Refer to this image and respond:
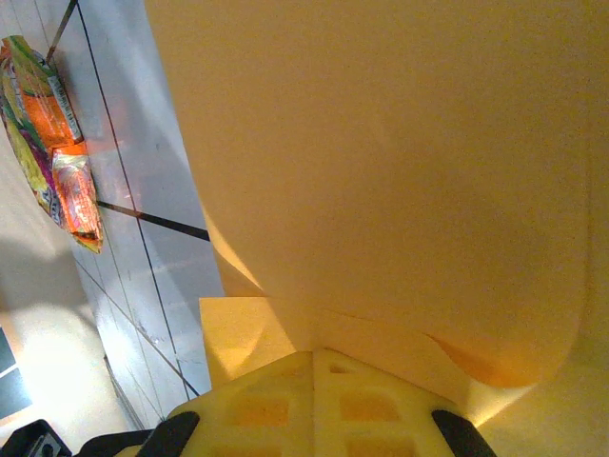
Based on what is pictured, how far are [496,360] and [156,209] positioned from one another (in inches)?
5.72

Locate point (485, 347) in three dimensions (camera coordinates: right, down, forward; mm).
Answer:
(28, 18, 57)

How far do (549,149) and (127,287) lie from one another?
0.936 feet

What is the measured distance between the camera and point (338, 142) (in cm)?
6.7

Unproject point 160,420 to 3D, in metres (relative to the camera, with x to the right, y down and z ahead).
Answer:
(-0.134, 0.175, 0.347)

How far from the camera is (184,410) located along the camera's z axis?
2.54 inches

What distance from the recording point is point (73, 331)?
607 millimetres

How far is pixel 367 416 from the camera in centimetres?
7.1

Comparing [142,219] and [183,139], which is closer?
[183,139]

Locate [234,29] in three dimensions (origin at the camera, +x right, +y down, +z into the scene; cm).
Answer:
(-1.5, -4.4, 8.1)

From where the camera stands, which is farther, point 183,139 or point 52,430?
point 52,430

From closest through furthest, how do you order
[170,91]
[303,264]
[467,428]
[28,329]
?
[467,428] → [303,264] → [170,91] → [28,329]

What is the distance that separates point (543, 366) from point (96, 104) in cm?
21.4

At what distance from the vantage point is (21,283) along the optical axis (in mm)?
555

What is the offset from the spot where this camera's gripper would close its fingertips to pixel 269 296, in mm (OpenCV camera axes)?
(-11, -17, 9)

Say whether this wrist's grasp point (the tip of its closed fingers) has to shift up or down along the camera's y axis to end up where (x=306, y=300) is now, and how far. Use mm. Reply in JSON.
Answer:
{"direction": "up", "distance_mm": 18}

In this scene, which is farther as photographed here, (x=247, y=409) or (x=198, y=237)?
(x=198, y=237)

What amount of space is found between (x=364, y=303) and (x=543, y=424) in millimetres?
34

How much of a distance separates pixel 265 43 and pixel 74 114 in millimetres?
218

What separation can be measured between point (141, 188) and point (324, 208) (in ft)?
0.410

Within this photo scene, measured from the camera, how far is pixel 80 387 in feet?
2.058

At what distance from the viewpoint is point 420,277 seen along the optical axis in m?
0.063

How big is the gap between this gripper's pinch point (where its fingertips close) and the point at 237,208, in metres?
0.046

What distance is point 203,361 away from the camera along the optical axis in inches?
7.00

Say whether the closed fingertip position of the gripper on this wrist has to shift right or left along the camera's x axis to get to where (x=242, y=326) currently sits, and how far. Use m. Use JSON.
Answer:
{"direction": "left", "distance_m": 0.020}

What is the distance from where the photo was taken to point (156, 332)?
0.239 metres

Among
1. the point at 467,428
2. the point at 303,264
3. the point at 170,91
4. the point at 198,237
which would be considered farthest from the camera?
the point at 198,237
